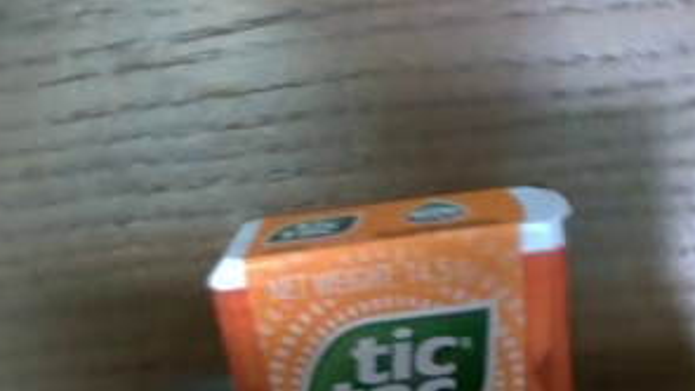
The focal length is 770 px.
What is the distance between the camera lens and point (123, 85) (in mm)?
91

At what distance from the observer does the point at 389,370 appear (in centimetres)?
8.1

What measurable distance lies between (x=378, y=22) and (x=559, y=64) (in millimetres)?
22

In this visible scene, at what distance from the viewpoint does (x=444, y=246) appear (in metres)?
0.08

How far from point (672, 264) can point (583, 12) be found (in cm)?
3.4

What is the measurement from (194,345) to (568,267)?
49 millimetres

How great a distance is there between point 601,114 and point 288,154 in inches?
1.49

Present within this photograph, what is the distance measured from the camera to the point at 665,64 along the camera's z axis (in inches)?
3.44

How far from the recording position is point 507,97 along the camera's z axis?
89mm

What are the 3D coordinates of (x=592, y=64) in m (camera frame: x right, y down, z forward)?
(0.029, -0.015, 0.088)

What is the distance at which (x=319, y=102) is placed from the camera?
3.57 inches

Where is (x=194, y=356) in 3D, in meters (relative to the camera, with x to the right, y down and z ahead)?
(-0.019, 0.021, 0.099)

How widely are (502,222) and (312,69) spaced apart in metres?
0.03

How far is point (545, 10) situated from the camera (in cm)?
8.7

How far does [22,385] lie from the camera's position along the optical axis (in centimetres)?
10.2

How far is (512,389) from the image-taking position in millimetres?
81

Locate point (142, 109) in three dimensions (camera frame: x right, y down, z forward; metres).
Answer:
(-0.024, -0.010, 0.092)
